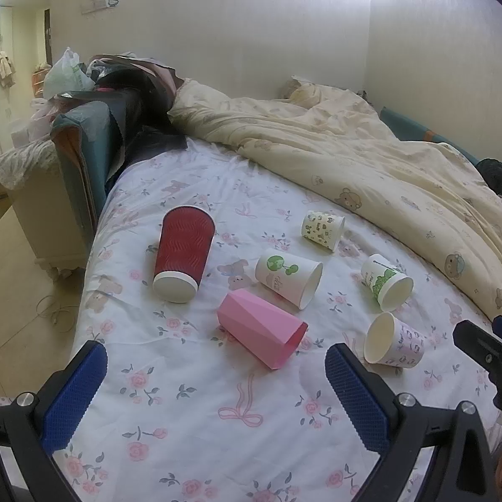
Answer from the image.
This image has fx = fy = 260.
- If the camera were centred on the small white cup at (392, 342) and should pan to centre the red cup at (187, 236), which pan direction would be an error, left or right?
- Right
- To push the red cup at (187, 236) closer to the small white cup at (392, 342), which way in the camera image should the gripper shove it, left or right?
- Right
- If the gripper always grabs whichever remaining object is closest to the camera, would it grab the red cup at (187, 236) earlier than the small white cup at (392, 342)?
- No
